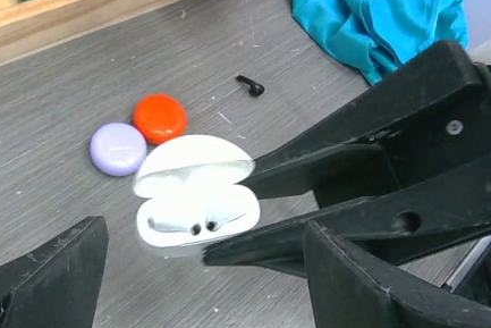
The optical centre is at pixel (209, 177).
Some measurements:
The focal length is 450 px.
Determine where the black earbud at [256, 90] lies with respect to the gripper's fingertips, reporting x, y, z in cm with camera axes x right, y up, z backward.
(5.1, 10.8, -31.6)
